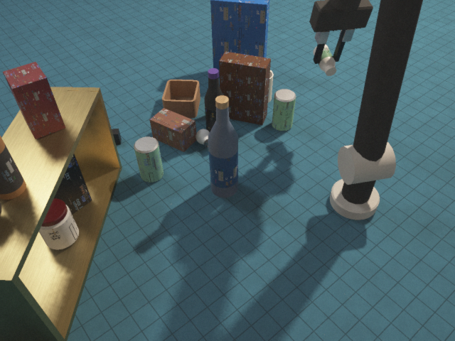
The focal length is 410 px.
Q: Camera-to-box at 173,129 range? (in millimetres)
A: ~1212 millimetres
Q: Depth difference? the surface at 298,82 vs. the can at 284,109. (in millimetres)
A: ~258 millimetres
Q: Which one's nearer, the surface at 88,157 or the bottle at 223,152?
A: the bottle at 223,152
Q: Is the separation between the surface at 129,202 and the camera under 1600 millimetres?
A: yes
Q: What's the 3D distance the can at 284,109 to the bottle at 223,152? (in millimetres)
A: ~340 millimetres
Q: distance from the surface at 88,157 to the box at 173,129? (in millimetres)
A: ~256 millimetres
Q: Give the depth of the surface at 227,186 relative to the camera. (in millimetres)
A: ~1094 millimetres
